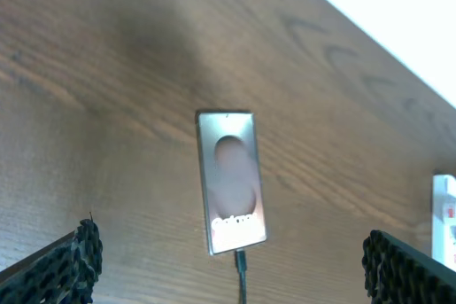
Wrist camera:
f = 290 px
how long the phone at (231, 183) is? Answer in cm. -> Around 16.2 centimeters
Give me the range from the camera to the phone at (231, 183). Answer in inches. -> Around 13.5 inches
